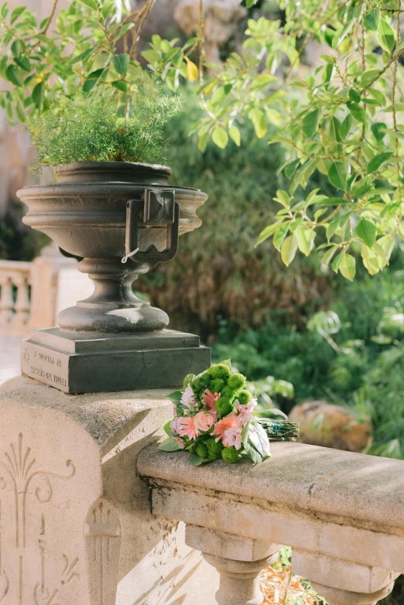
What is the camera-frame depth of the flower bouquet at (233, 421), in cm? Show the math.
Edge pixels: (163, 426), (297, 426)
True span across the view ~ 34.0 cm
Apparent span = 297 - 163 = 134 px
Focal length ~ 680 px
Depth = focal length * true span / apparent span = 680 * 34.0 / 134 = 172.5 cm
